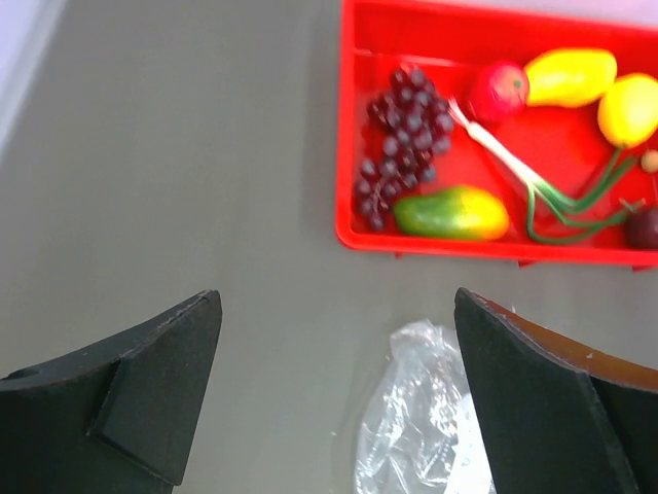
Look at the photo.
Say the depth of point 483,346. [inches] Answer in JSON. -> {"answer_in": 4.7}
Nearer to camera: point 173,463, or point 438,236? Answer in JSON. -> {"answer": "point 173,463"}
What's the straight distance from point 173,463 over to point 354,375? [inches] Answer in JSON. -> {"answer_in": 12.7}
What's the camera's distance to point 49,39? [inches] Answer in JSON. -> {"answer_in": 18.6}
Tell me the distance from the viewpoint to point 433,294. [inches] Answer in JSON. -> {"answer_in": 17.5}
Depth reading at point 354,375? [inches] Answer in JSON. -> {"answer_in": 16.3}
